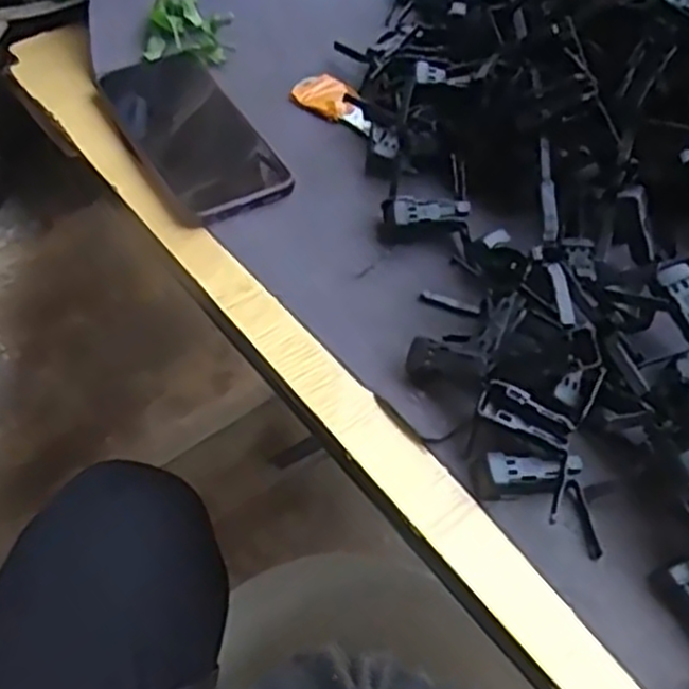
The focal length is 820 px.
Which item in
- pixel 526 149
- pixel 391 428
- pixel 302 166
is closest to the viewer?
pixel 391 428

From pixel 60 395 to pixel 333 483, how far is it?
0.33 meters

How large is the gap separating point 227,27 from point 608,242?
336 mm

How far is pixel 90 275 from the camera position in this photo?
0.69m

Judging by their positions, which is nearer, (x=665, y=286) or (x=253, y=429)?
(x=665, y=286)

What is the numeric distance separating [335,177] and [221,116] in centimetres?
35.5

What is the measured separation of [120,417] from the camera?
848 mm

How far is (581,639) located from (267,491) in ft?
2.06

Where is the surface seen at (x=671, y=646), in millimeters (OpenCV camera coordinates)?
(141, 130, 356)

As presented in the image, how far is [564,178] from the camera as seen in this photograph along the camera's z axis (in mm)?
503

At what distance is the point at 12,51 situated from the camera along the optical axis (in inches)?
23.86

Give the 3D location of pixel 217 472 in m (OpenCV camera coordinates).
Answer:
(-0.151, 0.152, 0.969)

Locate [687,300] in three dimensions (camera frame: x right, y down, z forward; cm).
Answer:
(18.1, -2.3, 43.6)

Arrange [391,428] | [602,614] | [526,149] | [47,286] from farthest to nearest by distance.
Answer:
[47,286], [526,149], [391,428], [602,614]

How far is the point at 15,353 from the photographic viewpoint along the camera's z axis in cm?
70.0

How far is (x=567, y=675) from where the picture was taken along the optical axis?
349mm

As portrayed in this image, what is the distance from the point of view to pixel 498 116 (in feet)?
1.65

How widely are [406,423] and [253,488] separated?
56.9cm

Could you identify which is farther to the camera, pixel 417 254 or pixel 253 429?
pixel 253 429

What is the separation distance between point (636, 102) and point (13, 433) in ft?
1.97

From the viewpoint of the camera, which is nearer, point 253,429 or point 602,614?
point 602,614

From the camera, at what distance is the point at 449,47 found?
56.2 cm

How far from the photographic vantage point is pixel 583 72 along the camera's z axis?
0.48 metres
